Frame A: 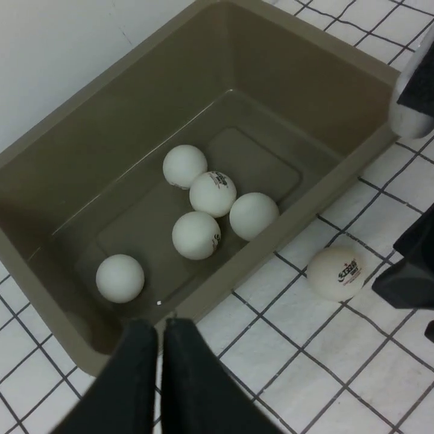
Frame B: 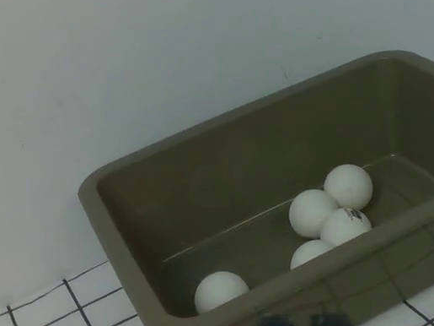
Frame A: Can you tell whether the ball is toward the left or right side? Left.
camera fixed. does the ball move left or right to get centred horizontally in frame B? Left.
